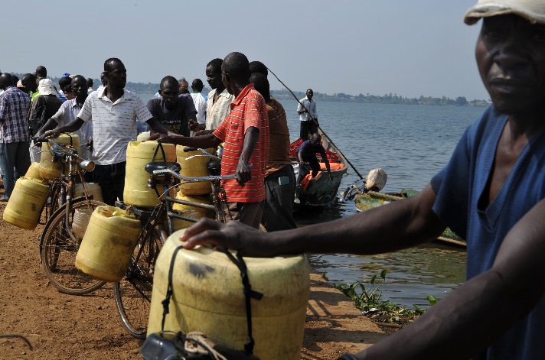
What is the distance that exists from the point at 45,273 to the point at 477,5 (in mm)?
6131

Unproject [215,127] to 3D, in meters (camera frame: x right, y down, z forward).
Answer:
(-0.65, -0.60, 8.20)

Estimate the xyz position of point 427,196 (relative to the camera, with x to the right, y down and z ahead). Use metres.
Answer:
(0.43, 0.04, 1.98)

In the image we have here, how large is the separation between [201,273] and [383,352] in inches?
32.3

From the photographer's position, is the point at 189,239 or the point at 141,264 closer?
the point at 189,239

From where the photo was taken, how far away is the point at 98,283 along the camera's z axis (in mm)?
6793

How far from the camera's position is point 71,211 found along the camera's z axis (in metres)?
6.87

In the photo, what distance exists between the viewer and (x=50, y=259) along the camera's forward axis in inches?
283

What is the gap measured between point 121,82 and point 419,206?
5.80m

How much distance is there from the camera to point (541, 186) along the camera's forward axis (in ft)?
5.07

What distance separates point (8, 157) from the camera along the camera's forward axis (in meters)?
11.9

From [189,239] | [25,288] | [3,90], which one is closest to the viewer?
[189,239]

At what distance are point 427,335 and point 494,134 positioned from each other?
1.91 feet

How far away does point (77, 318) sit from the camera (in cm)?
609

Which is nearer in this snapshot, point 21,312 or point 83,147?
point 21,312

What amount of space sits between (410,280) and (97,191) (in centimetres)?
623

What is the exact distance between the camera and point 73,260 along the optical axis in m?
7.63

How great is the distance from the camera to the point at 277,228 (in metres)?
6.62

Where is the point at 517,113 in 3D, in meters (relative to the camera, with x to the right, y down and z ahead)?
(0.54, -0.15, 1.60)

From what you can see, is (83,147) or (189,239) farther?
(83,147)

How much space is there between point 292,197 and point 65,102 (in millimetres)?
3980

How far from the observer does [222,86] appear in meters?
9.04

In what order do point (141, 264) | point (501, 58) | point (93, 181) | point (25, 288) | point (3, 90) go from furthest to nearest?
point (3, 90), point (93, 181), point (25, 288), point (141, 264), point (501, 58)
